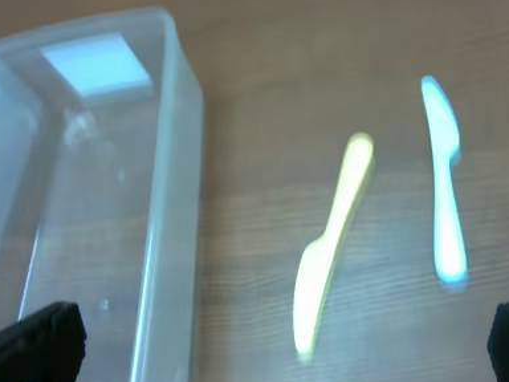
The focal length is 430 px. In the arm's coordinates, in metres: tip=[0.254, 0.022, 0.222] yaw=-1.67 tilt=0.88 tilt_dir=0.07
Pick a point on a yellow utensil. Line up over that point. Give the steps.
Yellow utensil: pixel (320, 251)
Going straight down, the gripper lands at: (348, 354)
Gap right in the image ≈ -0.017 m
Gap up in the image ≈ 0.075 m
Image right, in the arm's axes = (cos(yaw), sin(yaw)) = (cos(-1.67), sin(-1.67)) = (-0.099, -0.995)
Image up, in the arm's axes = (-sin(yaw), cos(yaw)) = (0.995, -0.099)
Move = gap right * image right + gap up * image up = -0.017 * (-0.099, -0.995) + 0.075 * (0.995, -0.099) = (0.076, 0.009) m
Goal = tip + move = (0.254, 0.022) + (0.076, 0.009) = (0.330, 0.031) m
Distance to move = sqrt(0.076^2 + 0.009^2) = 0.077 m
Lined up already (within 0.02 m)? 0.077 >= 0.02, so no
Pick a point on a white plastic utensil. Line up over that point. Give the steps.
White plastic utensil: pixel (450, 251)
Going straight down, the gripper lands at: (348, 354)
Gap right in the image ≈ 0.078 m
Gap up in the image ≈ 0.070 m
Image right, in the arm's axes = (cos(yaw), sin(yaw)) = (cos(-1.67), sin(-1.67)) = (-0.099, -0.995)
Image up, in the arm's axes = (-sin(yaw), cos(yaw)) = (0.995, -0.099)
Move = gap right * image right + gap up * image up = 0.078 * (-0.099, -0.995) + 0.070 * (0.995, -0.099) = (0.062, -0.085) m
Goal = tip + move = (0.254, 0.022) + (0.062, -0.085) = (0.316, -0.063) m
Distance to move = sqrt(0.062^2 + (-0.085)^2) = 0.105 m
Lined up already (within 0.02 m)? 0.105 >= 0.02, so no
